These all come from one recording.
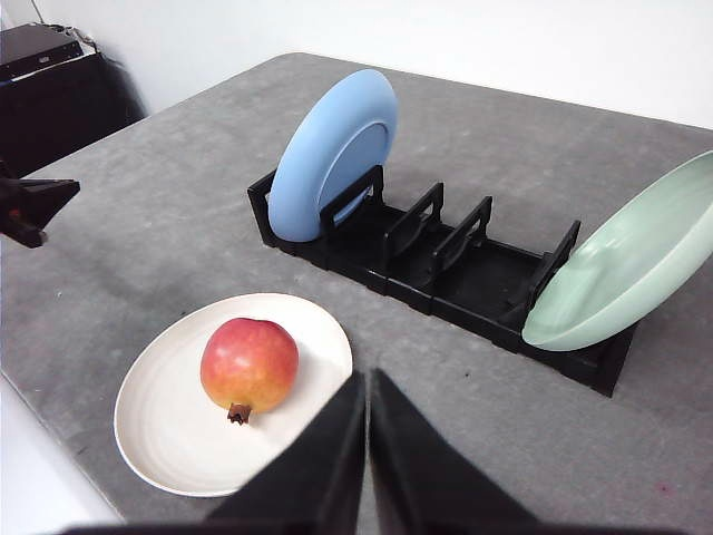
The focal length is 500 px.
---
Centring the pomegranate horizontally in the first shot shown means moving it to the right.
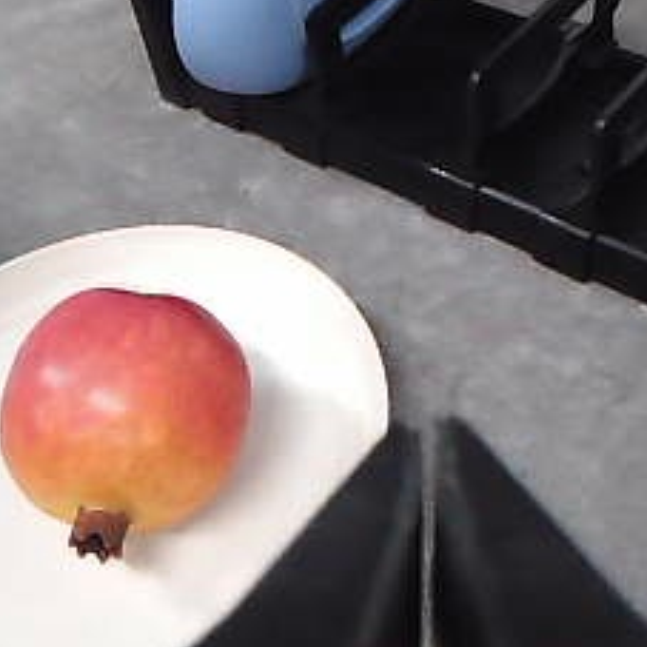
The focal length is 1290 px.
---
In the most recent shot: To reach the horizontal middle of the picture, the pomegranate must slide right.
